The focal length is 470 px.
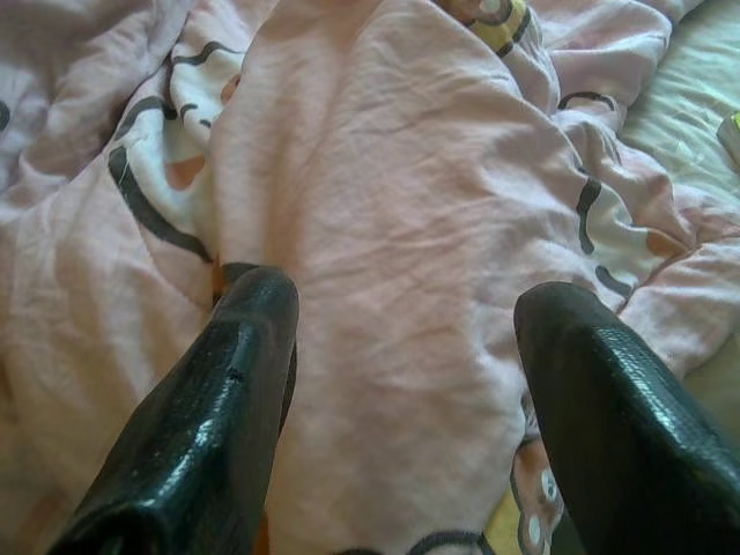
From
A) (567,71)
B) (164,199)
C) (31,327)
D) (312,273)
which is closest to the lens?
(312,273)

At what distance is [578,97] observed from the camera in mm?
300

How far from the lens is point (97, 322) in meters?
0.214

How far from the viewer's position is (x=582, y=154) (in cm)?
24.8

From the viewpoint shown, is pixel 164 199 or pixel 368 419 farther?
pixel 164 199

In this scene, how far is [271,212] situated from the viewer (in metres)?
0.217

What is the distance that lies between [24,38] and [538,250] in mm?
307

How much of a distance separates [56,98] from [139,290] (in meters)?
0.146

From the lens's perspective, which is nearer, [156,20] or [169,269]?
[169,269]

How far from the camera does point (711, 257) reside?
0.240 m

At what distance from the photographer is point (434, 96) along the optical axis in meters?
0.215

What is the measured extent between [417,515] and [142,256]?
0.168m

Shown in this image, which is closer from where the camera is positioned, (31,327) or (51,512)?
(31,327)

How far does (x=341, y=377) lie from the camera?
174 mm

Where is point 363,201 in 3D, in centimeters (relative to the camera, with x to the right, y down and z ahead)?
(-0.3, -3.2, 19.8)

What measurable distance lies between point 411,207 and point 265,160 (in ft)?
0.267

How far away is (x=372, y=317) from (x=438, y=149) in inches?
3.21

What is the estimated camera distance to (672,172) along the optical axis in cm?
31.0

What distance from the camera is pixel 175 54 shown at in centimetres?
32.1

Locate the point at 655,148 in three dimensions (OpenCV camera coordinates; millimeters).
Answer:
(199, -90, 324)

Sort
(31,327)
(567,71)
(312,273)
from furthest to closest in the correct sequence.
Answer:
(567,71)
(31,327)
(312,273)

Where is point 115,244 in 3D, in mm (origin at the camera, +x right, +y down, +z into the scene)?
(-122, -16, 225)

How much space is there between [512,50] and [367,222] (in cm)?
12.2
